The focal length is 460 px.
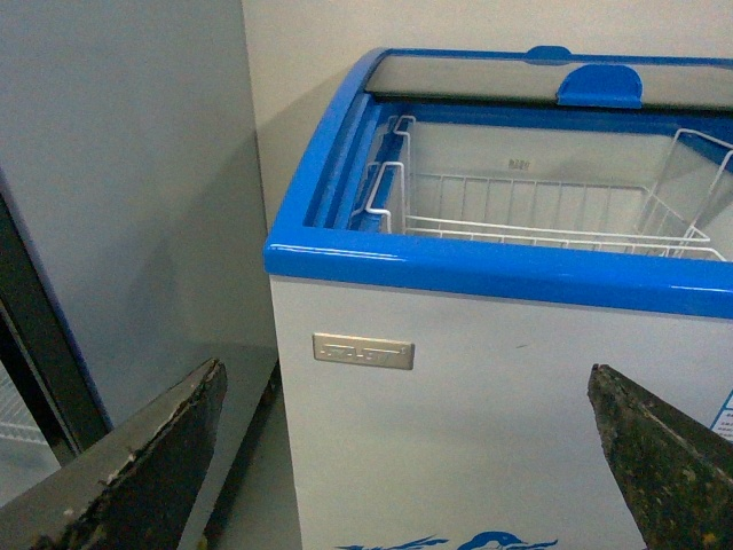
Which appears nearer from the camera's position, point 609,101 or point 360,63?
point 609,101

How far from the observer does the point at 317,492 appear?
425 millimetres

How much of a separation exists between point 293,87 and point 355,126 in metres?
0.44

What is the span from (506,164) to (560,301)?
534mm

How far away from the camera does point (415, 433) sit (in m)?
0.36

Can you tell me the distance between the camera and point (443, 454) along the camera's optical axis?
0.37 m

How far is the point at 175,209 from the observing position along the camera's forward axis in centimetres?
61.9

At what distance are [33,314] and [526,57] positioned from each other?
2.319ft

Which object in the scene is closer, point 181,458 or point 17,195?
point 181,458

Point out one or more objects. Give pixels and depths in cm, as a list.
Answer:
- tall grey cabinet (115, 207): 50.5 cm

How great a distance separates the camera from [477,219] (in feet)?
2.67

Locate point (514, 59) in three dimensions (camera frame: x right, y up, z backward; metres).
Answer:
(0.217, 0.325, -0.662)

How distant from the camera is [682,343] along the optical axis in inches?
11.13

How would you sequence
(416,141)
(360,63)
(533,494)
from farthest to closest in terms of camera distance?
(416,141) > (360,63) > (533,494)

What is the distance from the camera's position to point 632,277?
26.5 cm

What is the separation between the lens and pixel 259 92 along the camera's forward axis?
82.1cm

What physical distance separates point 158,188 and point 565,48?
612mm

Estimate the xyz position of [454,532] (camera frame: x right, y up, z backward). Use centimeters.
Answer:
(8.3, -23.6, -42.8)
